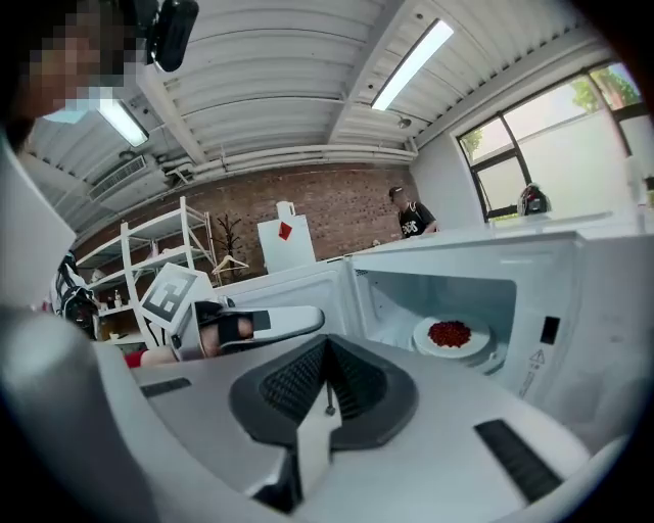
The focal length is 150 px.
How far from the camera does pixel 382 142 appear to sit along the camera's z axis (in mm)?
2271

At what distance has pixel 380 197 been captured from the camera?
2373 mm

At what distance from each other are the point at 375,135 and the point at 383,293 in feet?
9.228

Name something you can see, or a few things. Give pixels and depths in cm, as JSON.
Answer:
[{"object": "food", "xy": [450, 334], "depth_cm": 22.2}]

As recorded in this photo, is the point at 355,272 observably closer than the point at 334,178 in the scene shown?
Yes

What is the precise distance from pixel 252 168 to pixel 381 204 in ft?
6.622

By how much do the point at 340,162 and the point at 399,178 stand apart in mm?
1134

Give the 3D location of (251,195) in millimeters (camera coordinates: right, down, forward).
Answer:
(-1046, -877, 1935)

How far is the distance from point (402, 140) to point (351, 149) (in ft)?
4.150

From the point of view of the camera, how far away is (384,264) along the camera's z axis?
0.192m

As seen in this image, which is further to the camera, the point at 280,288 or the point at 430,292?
the point at 430,292

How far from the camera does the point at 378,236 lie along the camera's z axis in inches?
91.72

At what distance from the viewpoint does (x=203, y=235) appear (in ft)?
5.648

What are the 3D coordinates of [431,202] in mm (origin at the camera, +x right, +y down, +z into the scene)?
(1929, -1019, 2401)

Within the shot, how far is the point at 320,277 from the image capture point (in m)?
0.286

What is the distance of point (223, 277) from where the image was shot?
1.760 m

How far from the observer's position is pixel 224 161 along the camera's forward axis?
1.468 metres
